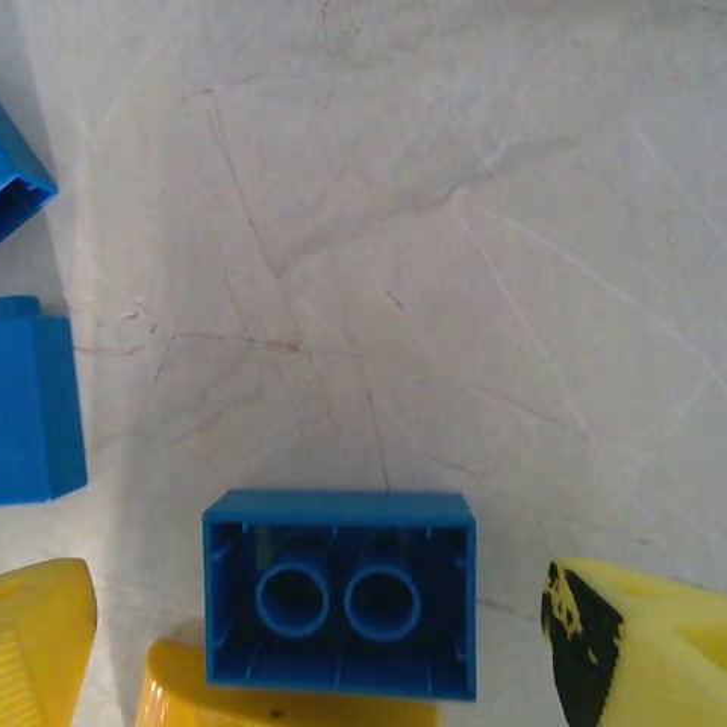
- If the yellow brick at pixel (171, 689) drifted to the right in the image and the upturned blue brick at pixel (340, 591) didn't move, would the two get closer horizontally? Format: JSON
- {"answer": "yes"}
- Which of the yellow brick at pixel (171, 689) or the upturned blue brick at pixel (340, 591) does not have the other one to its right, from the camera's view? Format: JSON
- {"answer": "the upturned blue brick"}
